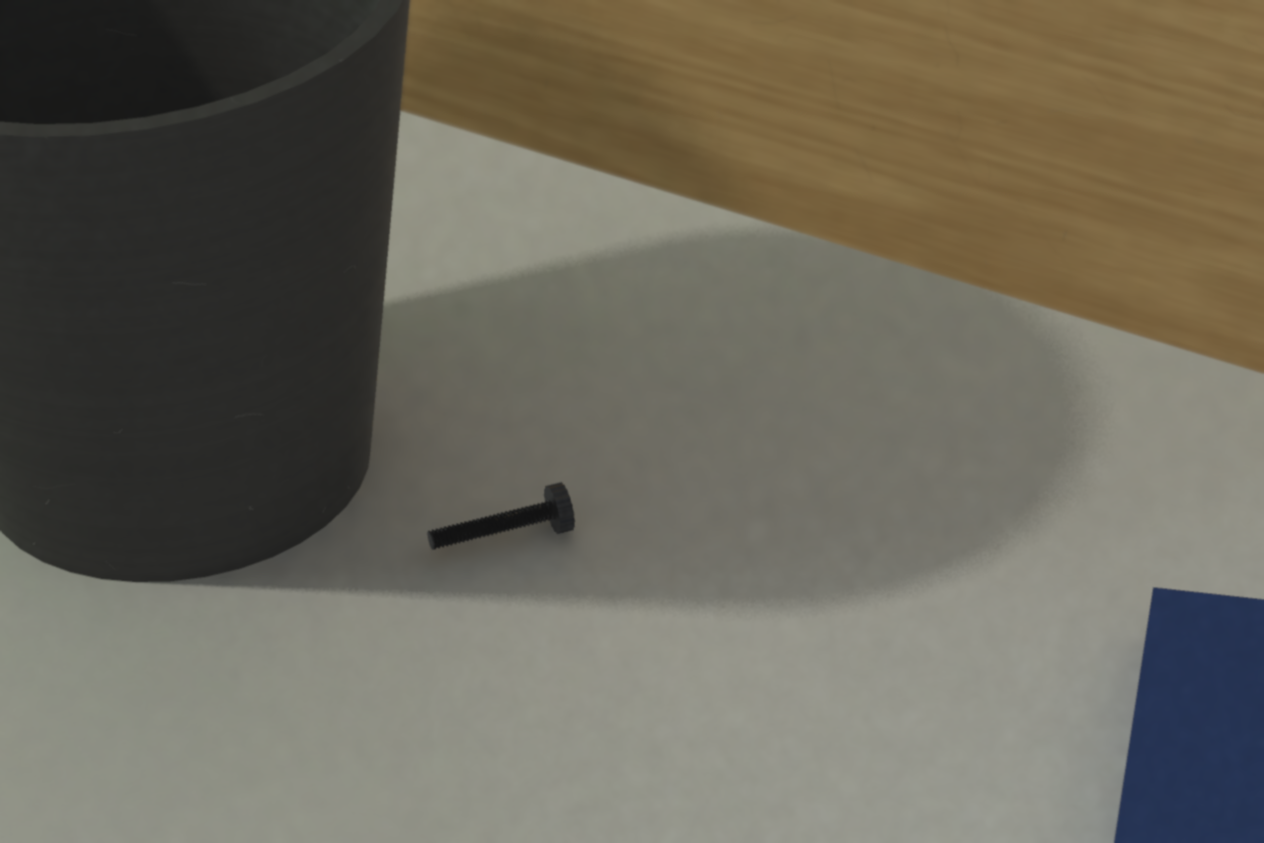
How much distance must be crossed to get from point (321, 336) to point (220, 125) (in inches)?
1.77

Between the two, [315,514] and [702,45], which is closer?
[315,514]

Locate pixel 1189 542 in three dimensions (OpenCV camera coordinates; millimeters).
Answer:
(79, 17, 464)

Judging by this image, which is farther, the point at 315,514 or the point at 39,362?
the point at 315,514

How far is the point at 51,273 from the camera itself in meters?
0.424

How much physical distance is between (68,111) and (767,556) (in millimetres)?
123

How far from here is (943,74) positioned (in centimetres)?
81.9

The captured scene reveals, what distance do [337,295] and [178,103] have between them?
0.059 meters

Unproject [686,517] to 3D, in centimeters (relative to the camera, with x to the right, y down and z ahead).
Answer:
(0.8, 1.4, 47.3)

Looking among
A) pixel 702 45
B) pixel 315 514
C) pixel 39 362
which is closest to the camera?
pixel 39 362

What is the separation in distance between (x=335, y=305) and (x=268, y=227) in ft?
0.075

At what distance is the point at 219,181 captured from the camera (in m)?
0.418

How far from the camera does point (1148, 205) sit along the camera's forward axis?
806 mm

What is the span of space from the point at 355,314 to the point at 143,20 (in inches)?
2.46

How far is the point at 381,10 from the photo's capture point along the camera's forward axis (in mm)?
431

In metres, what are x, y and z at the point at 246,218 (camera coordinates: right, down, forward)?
(-0.050, -0.026, 0.425)

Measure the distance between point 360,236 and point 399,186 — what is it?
0.343ft

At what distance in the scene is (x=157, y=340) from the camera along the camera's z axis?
0.433m

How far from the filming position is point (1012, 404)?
49.2 cm

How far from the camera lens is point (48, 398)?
1.447 feet

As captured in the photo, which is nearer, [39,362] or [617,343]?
[39,362]

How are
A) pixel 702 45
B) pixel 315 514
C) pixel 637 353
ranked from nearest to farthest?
pixel 315 514 → pixel 637 353 → pixel 702 45

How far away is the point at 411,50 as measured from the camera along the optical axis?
3.011 ft
